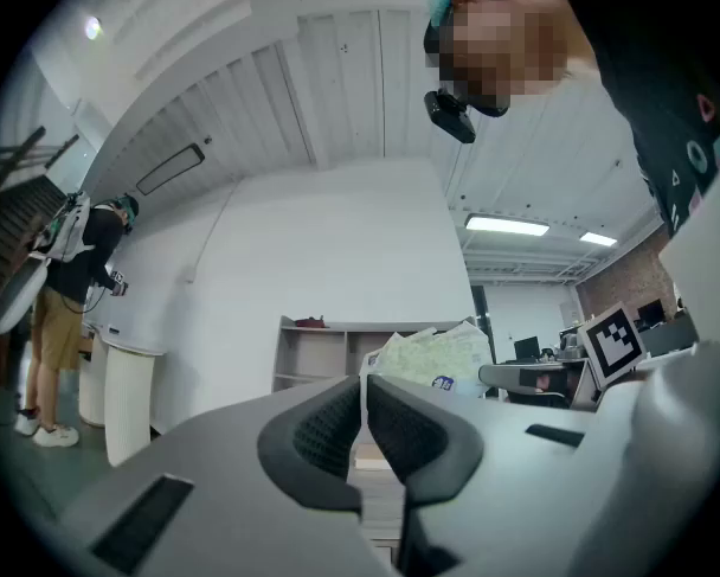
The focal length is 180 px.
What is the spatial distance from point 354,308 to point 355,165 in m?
0.914

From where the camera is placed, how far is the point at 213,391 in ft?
1.753

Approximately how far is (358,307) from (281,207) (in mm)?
695

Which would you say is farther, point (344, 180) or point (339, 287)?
point (344, 180)

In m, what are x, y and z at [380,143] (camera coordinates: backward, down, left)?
(-0.919, -0.888, -0.122)

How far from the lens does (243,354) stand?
581 millimetres

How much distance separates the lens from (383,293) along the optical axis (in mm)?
619

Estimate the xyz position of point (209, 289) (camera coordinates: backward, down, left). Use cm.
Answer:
(-71.1, 0.4, 72.0)

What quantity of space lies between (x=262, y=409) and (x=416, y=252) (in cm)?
69.4

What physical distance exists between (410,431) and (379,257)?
643 millimetres

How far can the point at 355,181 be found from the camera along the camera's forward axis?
0.903 metres

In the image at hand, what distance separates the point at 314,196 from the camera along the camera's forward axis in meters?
0.880

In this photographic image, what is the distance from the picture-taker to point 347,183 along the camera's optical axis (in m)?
0.904

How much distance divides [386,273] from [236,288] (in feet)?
2.112

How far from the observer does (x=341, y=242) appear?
0.729m

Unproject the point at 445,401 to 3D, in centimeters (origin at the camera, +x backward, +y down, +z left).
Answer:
(-6.8, 5.1, -3.9)

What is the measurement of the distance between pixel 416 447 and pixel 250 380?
2.267 ft

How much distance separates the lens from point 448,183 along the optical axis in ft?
3.339

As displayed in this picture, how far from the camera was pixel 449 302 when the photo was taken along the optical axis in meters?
0.585

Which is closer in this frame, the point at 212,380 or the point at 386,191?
the point at 212,380

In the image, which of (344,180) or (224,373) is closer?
(224,373)
